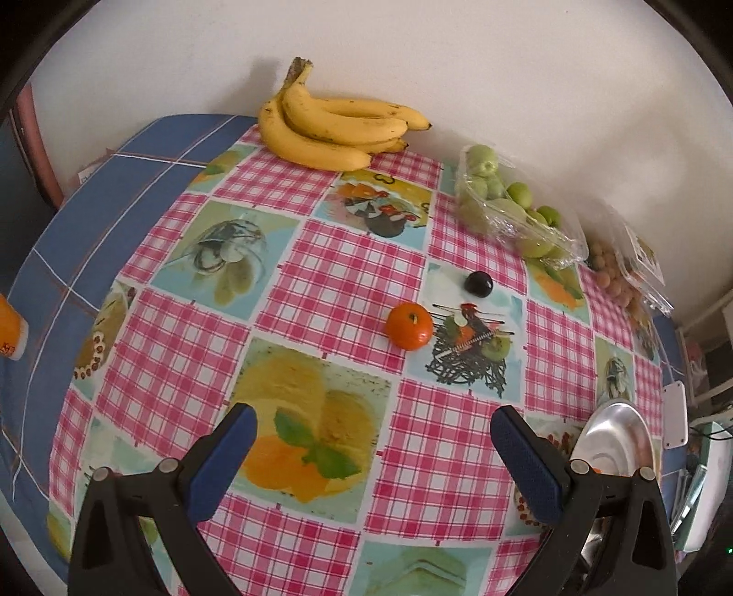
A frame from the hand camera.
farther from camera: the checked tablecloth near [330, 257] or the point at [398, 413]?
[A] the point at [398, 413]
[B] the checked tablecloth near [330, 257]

[B]

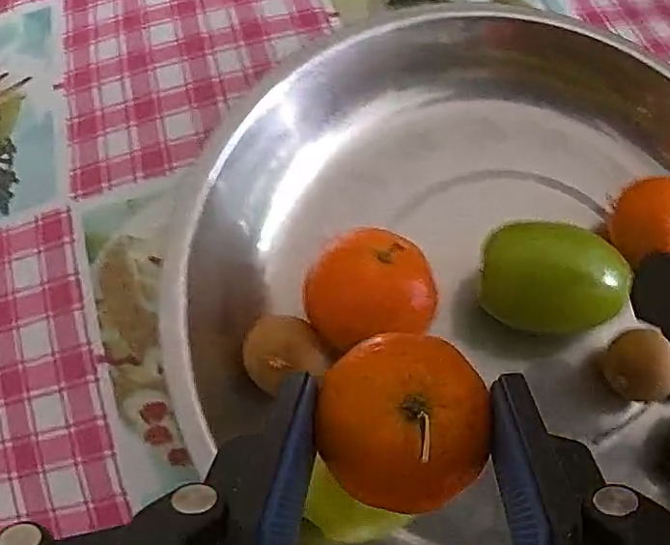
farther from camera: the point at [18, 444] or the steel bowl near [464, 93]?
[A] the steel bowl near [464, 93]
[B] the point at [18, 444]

[A]

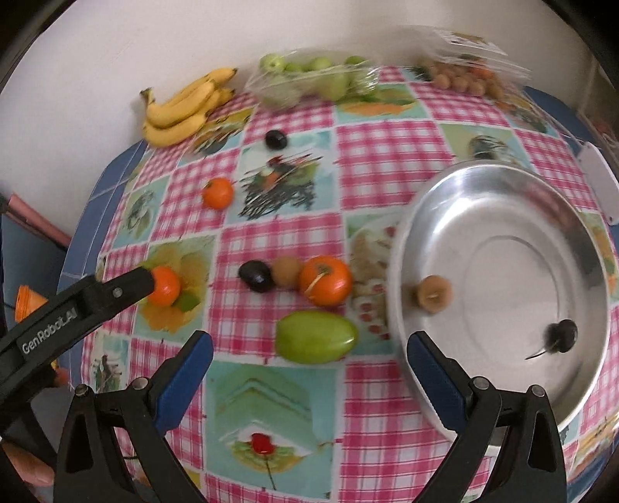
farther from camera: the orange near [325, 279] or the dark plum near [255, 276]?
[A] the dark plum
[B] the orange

[A]

